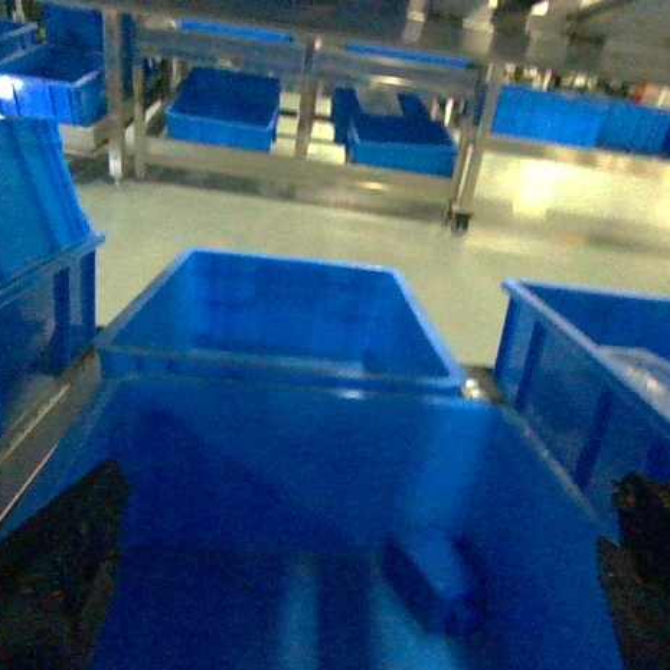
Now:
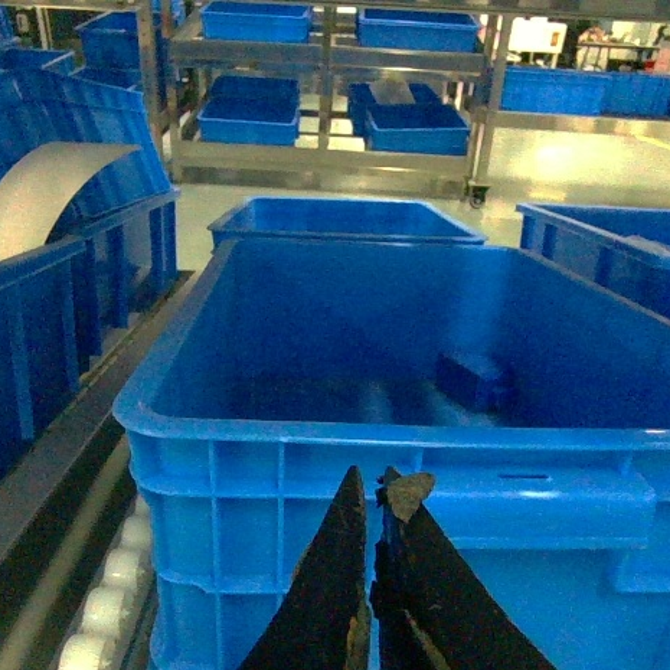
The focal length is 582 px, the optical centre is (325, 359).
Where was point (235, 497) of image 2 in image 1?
out of view
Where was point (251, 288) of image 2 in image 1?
[141, 441]
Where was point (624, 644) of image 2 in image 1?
out of view
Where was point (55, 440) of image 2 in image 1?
out of view
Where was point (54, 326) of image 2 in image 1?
out of view
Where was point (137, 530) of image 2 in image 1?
out of view
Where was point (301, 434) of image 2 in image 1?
out of view
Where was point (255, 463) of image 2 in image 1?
out of view
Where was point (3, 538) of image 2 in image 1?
out of view
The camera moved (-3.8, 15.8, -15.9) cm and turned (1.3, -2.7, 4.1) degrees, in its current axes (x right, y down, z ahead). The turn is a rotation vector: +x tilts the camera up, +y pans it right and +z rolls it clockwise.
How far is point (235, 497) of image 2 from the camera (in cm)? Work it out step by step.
Same point in image 1: out of view, so can't triangulate
Depth by eye ≈ 22.1 cm
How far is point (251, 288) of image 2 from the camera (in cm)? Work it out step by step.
Same point in image 1: (141, 441)
Lens distortion: small
Without the rotation = (141, 441) rotated by (-1.3, 2.7, -4.1) degrees = (177, 465)
Parallax in y = 465 - 288 = 177 px
Pixels from centre = 465 - 359 = 106 px
Depth = (focal length × move down - pixels from centre × move ahead) / parallax = (582 × 15.8 - 106 × (-15.9)) / 177 = (9195.6 - (-1685.4)) / 177 = 10881 / 177 = 61.5 cm
